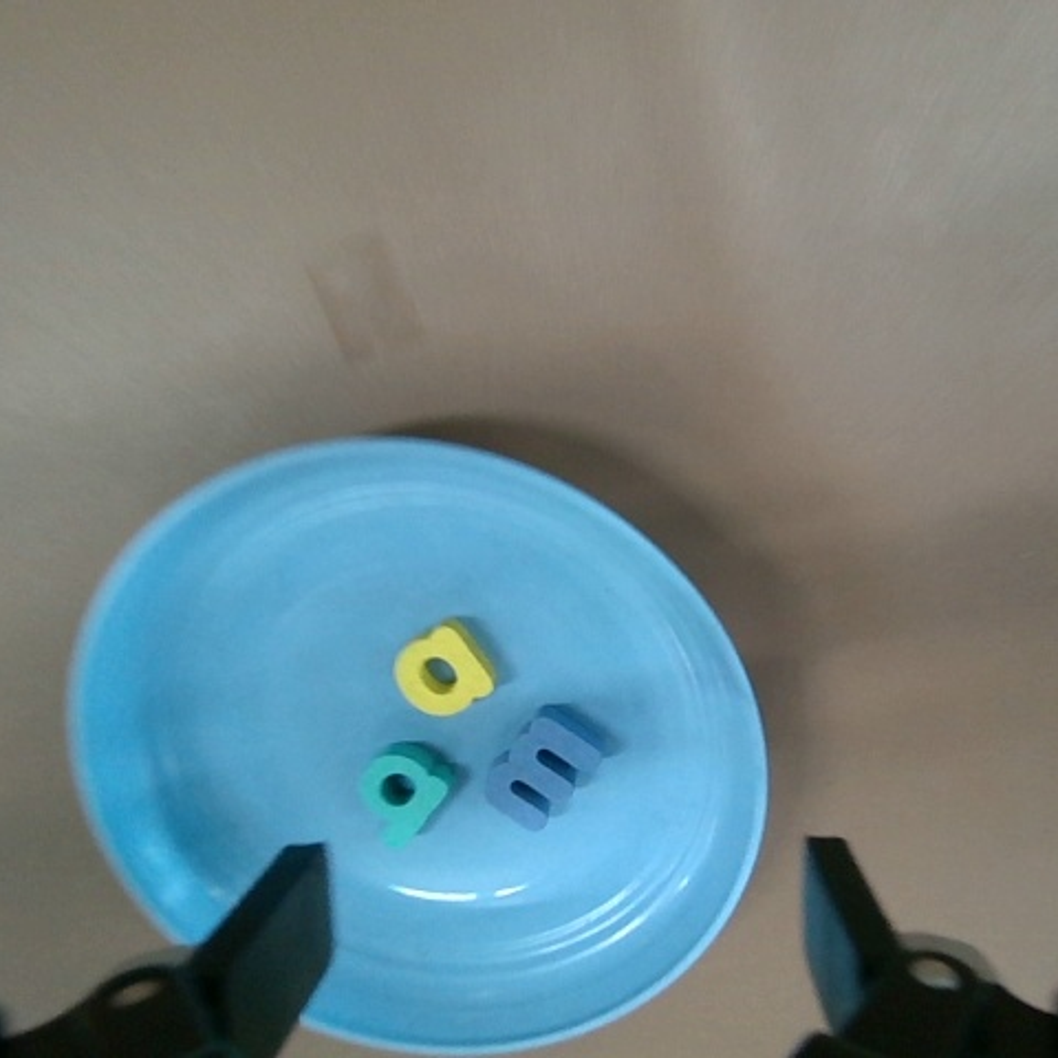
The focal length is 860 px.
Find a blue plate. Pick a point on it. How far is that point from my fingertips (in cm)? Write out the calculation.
Where the fingertips would meet: at (570, 861), depth ≈ 16.4 cm
Blue plate: at (236, 699), depth ≈ 25.3 cm
Ahead = object depth - fingertip depth = 25.3 - 16.4 = 8.9 cm
Right of the fingertips ≈ -10.5 cm
Down from the fingertips ≈ -1.4 cm
Distance = √(ahead² + right² + down²) = √(8.9² + (-10.5)² + (-1.4)²) = 13.8 cm
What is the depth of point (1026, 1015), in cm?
10.5
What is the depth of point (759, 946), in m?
0.280
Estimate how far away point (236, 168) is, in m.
0.214
